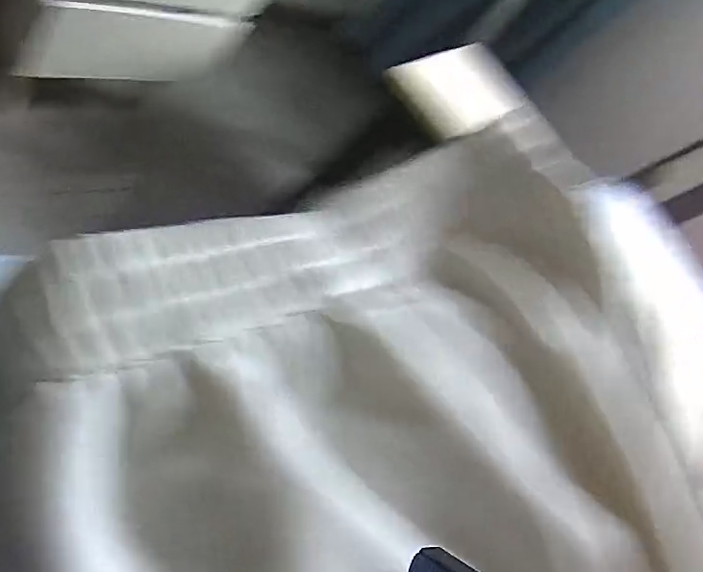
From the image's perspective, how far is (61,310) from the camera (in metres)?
0.206

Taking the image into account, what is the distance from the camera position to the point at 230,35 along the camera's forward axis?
3.929 ft

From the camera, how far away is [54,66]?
1.019 meters

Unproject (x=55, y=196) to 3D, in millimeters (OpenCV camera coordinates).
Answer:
(-463, -150, 1055)

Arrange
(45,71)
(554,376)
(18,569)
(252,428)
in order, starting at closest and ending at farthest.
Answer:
(18,569) < (252,428) < (554,376) < (45,71)

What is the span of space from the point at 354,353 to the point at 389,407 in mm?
26

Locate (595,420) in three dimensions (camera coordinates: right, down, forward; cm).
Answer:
(13.5, 6.8, 36.5)

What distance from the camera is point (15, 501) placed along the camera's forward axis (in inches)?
6.94

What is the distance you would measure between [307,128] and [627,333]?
131.6 centimetres

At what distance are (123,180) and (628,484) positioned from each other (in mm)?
1021

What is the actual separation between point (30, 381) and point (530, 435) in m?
0.230

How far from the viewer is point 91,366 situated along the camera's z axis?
0.208 meters

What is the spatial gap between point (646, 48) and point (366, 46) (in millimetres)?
836

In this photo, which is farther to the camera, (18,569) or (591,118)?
(591,118)

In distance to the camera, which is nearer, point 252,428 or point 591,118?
point 252,428

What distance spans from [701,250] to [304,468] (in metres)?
1.880

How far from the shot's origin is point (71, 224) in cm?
104.9

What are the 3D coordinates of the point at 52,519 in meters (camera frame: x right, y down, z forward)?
(-0.081, 0.063, 0.174)

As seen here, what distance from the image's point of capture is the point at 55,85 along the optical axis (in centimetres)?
118.8

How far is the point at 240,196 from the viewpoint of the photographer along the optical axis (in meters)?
1.353

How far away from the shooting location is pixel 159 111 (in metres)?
1.338

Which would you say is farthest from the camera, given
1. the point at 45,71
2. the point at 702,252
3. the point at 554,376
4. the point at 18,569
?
the point at 702,252

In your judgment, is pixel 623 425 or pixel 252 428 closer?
pixel 252 428
